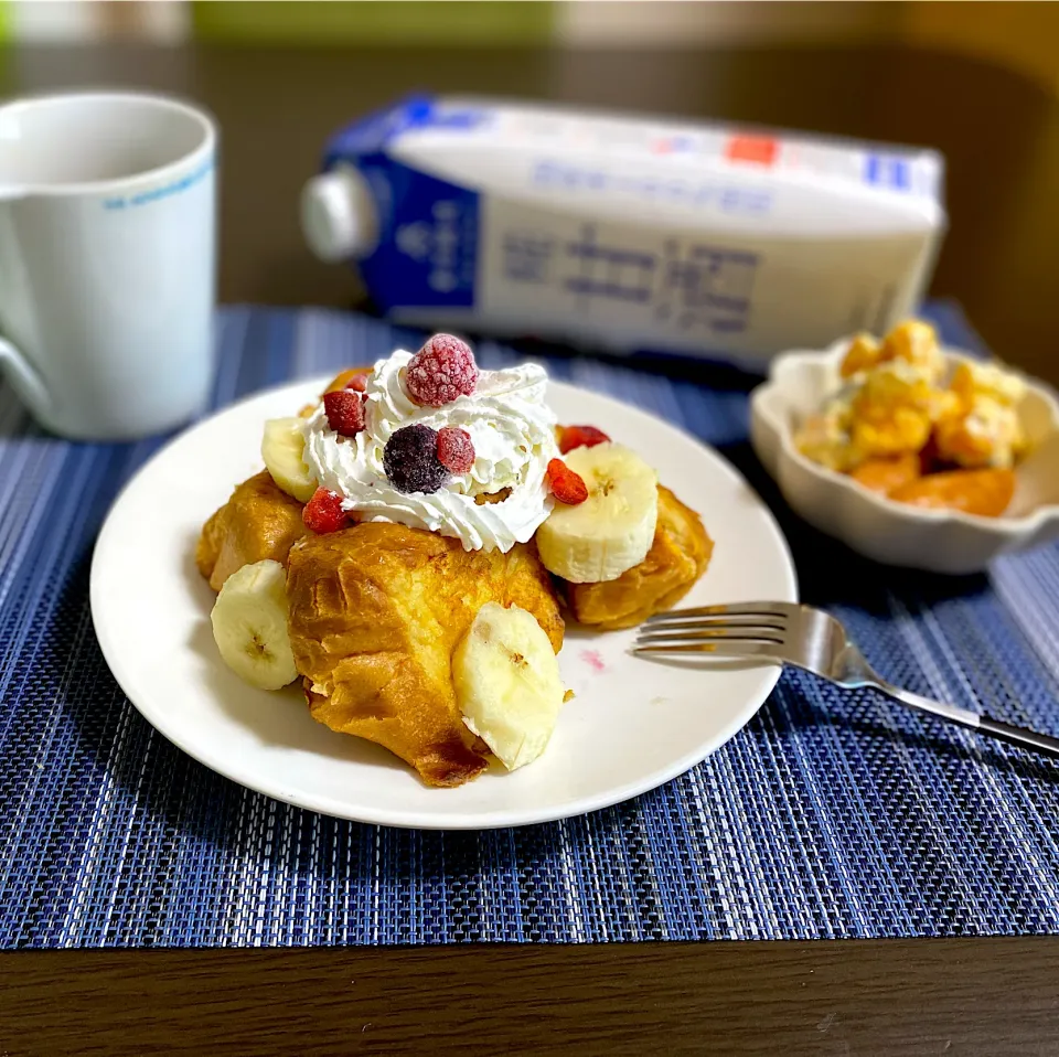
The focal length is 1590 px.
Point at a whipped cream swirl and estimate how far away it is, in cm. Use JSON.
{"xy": [493, 471], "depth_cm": 43.7}
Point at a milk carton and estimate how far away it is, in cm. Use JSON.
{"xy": [624, 228], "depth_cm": 58.8}
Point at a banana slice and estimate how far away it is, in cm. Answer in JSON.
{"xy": [507, 684], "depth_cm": 40.5}
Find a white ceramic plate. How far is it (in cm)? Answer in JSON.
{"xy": [362, 776], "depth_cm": 40.1}
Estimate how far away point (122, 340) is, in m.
0.52
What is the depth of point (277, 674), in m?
0.42
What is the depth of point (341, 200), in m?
0.60
